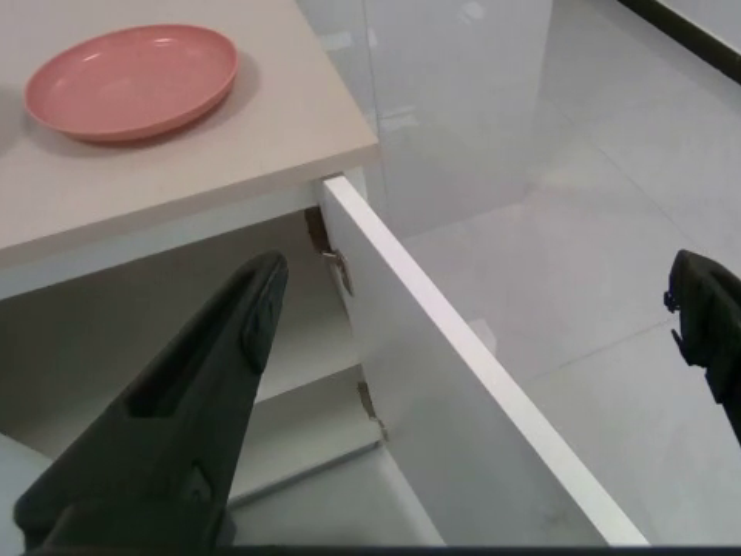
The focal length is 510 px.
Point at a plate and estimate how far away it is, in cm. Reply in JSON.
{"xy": [128, 81], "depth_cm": 43.6}
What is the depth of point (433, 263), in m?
1.237
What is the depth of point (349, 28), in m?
0.856
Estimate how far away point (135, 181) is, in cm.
35.3
